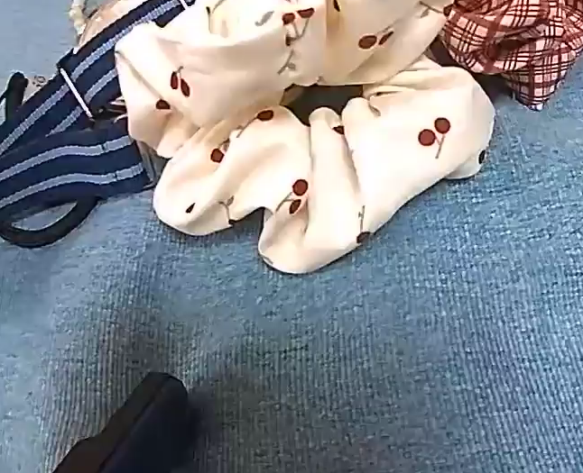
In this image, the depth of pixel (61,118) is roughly 0.154 m.
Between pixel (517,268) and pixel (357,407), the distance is 0.045 m.
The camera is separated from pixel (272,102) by 0.126 m.
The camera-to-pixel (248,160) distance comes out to 0.121 m.
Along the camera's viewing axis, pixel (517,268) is 0.111 m out.
